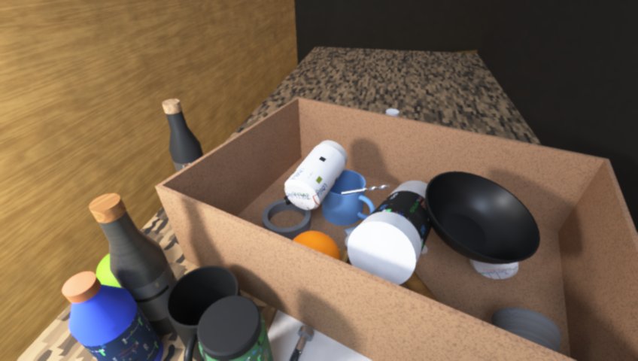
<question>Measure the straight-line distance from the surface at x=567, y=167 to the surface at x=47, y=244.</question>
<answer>~0.941 m</answer>
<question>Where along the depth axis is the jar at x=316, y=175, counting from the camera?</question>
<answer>~0.522 m</answer>
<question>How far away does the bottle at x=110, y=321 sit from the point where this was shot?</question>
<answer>~0.332 m</answer>
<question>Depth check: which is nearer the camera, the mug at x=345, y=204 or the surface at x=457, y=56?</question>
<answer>the mug at x=345, y=204</answer>
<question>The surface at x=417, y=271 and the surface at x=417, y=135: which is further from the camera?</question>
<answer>the surface at x=417, y=135</answer>
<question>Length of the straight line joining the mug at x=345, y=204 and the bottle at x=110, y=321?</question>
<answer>~0.390 m</answer>
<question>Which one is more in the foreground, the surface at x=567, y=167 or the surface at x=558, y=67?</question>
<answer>the surface at x=567, y=167</answer>
